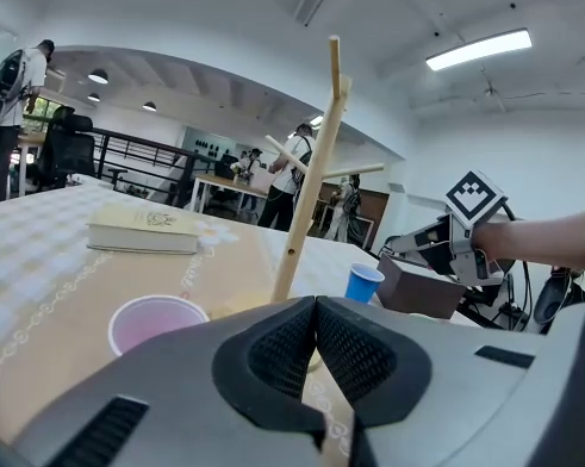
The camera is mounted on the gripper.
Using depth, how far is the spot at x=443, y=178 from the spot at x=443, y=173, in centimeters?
10.6 cm
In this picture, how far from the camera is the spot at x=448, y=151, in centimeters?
260.2 cm
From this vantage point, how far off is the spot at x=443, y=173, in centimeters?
271.9 cm
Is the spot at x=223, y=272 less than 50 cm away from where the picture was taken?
yep
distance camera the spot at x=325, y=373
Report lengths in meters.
0.188 m
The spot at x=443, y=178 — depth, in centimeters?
271.8 cm
